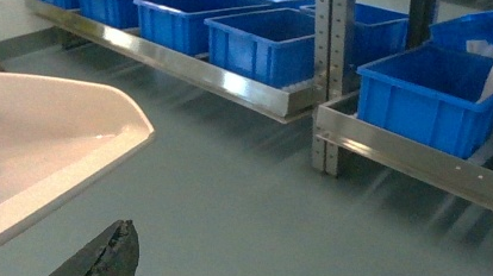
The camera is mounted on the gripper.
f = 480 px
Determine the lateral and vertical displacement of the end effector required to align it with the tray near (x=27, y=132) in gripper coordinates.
17.8 centimetres left, then 8.8 centimetres down
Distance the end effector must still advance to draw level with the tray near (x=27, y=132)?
18.8 centimetres
